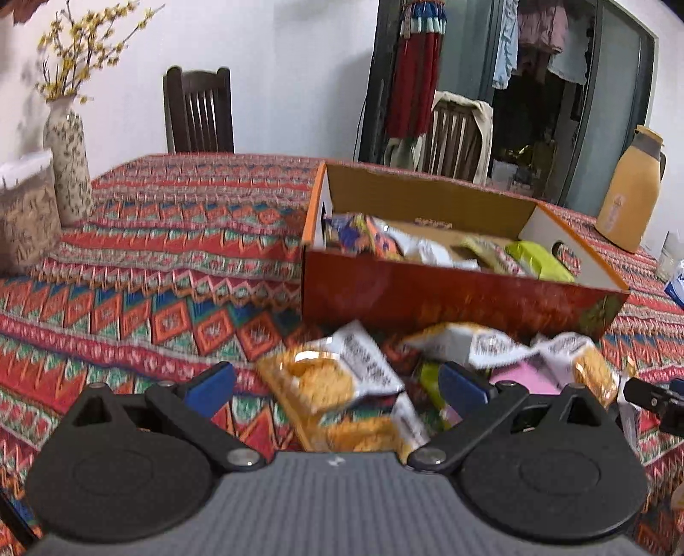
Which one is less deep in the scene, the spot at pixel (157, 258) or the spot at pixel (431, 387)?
the spot at pixel (431, 387)
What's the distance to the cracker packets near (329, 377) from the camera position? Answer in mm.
about 196 mm
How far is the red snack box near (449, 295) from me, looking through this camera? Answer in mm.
about 220 mm
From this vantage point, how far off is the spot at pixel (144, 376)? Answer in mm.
about 184 mm
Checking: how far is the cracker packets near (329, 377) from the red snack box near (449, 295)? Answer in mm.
about 102 mm
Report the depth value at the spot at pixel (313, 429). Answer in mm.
about 159 mm
